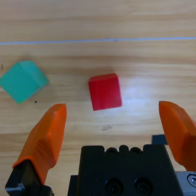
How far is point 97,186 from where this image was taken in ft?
0.204

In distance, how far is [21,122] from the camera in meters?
0.269

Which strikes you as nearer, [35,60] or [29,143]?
[29,143]

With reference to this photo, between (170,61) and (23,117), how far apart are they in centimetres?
24.9

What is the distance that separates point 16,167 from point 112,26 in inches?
8.20

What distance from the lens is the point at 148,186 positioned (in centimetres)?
6.2

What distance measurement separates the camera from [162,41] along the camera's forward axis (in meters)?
0.229

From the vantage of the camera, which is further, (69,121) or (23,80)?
(69,121)

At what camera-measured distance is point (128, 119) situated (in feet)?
0.863

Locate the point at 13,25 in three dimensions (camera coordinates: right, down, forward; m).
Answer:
(-0.119, -0.102, 0.229)

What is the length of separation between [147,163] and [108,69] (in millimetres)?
186

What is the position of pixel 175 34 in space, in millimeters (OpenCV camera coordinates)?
(112, -91, 226)

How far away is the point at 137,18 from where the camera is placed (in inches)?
8.73

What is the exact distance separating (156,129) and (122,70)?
0.116m

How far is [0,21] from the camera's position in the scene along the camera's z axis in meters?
0.227

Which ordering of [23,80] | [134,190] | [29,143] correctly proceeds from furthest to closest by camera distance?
[23,80], [29,143], [134,190]

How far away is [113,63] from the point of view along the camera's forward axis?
239 mm

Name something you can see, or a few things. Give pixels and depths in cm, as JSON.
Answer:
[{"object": "red cube", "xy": [104, 92], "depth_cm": 21.1}, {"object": "green cube", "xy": [23, 81], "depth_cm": 20.8}]
